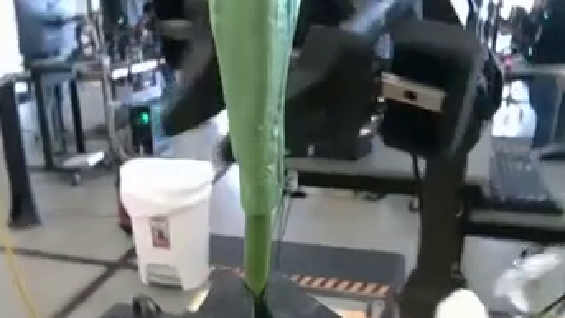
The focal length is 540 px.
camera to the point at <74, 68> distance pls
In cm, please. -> ~479.6 centimeters
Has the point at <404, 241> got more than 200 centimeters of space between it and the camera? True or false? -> true
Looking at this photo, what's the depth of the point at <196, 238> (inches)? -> ~110.5 inches
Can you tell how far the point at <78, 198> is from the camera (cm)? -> ~427.5 centimeters
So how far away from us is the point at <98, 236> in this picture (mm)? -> ~3548 millimeters
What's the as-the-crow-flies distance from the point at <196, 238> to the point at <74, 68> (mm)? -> ~2769 millimeters
